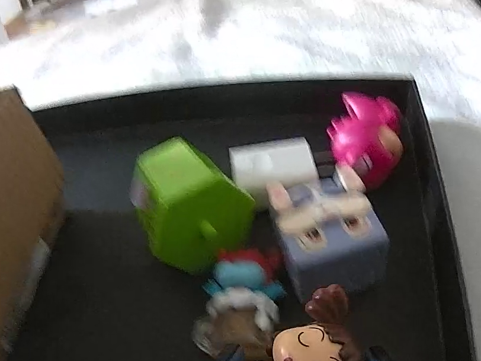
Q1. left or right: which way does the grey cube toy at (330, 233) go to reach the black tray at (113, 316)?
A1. left

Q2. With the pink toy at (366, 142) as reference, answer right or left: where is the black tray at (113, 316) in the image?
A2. left

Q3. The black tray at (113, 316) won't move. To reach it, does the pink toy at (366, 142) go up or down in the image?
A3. down

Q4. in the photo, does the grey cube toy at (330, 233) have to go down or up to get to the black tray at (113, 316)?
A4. down

